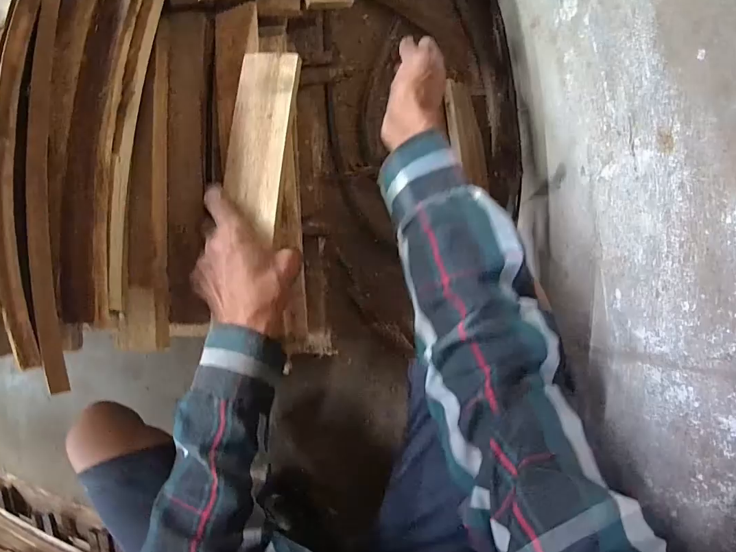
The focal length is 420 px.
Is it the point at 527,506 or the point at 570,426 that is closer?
the point at 527,506

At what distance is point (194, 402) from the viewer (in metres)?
0.299

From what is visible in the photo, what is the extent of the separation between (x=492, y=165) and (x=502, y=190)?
41mm

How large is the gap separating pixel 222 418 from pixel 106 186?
222 mm

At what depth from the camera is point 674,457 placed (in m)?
0.233

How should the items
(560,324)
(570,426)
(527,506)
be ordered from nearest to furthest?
(527,506) → (570,426) → (560,324)

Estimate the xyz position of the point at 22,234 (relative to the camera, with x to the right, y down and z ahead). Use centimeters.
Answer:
(-27.0, -3.0, 24.9)

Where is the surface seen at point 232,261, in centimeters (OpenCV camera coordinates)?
(-11.3, -1.2, 34.1)

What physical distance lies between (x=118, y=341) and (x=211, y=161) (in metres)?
0.217

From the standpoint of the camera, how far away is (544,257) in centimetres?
51.1

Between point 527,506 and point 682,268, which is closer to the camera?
point 527,506

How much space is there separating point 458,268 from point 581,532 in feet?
0.672

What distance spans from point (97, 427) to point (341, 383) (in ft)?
1.153

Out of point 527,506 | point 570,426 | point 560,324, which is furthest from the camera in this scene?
point 560,324

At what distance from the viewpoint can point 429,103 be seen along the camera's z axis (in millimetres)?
352

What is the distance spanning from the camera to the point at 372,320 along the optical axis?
24.45 inches

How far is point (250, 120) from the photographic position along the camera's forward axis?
0.373 m

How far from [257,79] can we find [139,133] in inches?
5.14

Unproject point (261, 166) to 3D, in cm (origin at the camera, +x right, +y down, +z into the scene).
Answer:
(-9.8, -10.1, 37.4)

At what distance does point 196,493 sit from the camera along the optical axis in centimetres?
26.9

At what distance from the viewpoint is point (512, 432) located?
23.8 cm

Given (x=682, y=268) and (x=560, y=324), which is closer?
(x=682, y=268)

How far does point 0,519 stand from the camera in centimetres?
42.3
